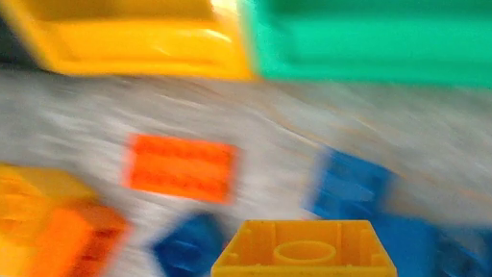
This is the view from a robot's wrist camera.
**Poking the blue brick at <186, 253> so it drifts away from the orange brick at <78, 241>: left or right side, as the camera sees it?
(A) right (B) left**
(B)

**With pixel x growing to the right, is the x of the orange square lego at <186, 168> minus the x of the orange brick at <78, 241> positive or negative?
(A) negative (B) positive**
(B)

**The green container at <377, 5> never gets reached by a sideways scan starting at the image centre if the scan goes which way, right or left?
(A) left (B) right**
(A)

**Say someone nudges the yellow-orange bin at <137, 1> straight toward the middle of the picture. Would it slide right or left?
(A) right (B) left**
(A)

